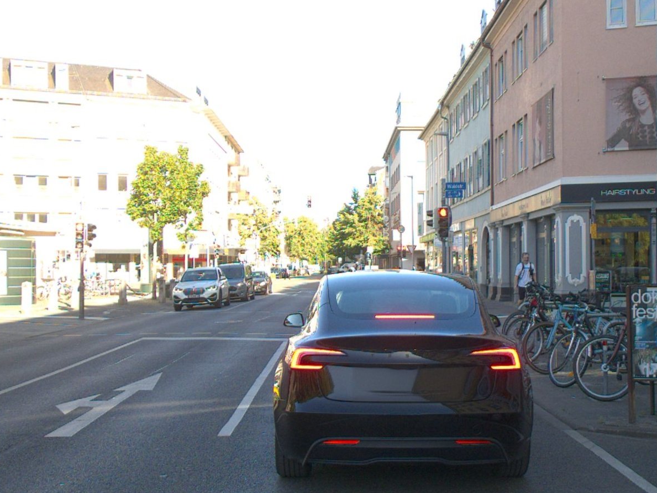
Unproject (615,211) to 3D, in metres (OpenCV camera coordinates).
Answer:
(8.76, -1.02, 26.82)

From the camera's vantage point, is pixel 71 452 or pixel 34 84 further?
pixel 34 84

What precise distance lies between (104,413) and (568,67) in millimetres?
21340

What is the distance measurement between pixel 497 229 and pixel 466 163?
980cm

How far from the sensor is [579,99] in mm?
27035

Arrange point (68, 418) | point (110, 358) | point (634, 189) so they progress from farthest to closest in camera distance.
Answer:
point (634, 189) > point (110, 358) > point (68, 418)

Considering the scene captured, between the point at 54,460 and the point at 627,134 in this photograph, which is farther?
the point at 627,134

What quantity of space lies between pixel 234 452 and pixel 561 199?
2137cm

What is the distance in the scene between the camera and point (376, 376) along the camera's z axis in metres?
5.71

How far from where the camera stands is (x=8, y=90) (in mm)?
80189

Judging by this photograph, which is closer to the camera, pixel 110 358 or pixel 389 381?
pixel 389 381

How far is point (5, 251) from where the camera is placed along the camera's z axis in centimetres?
3688

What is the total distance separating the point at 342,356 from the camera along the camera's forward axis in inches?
229

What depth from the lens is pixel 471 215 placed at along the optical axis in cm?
4574

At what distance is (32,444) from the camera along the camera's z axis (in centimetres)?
780

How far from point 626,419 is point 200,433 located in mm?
4078

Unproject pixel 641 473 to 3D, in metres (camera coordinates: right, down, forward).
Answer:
(2.31, 1.60, 6.46)

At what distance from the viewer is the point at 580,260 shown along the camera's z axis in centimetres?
2682

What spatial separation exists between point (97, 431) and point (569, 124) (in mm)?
21664

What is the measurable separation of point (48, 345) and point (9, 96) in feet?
217

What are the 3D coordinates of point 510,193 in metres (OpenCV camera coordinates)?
(7.33, -2.04, 35.69)

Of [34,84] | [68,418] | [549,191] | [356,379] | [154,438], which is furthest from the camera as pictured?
[34,84]

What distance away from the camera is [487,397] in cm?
563
